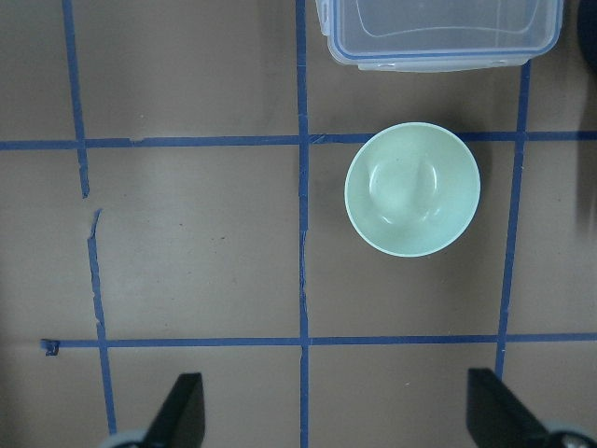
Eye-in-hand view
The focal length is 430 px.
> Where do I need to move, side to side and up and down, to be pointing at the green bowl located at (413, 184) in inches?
right 4.3 inches, then up 2.7 inches
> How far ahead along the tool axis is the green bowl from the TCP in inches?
12.8 inches
